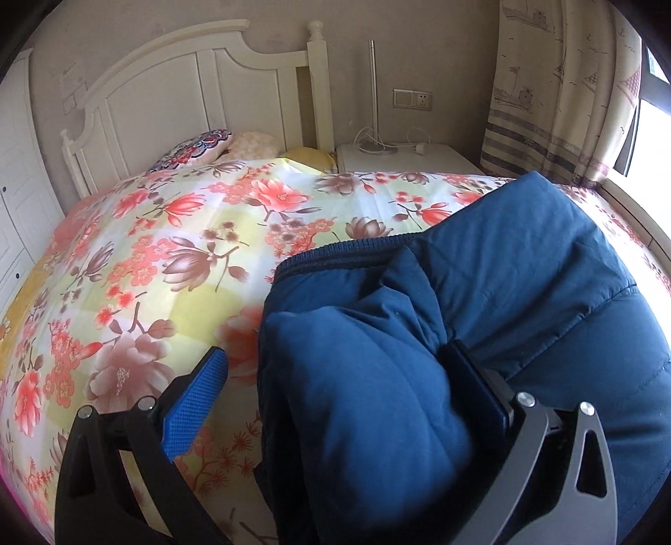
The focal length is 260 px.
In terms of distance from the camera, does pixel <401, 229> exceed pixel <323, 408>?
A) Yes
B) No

A) Yes

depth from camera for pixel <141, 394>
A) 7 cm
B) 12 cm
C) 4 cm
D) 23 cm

B) 12 cm

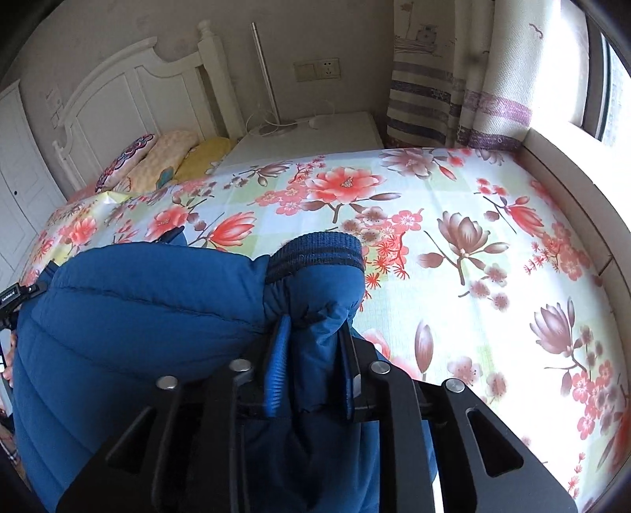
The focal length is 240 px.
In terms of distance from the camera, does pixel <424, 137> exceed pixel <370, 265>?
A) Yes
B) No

A) Yes

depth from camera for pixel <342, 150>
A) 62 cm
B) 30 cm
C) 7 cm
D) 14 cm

A) 62 cm

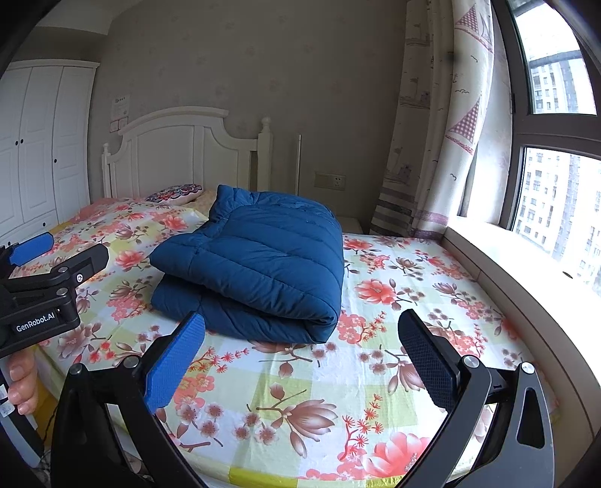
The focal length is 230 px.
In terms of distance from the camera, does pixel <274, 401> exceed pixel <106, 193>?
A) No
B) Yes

A) No

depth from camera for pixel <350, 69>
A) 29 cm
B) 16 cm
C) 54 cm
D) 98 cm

D) 98 cm

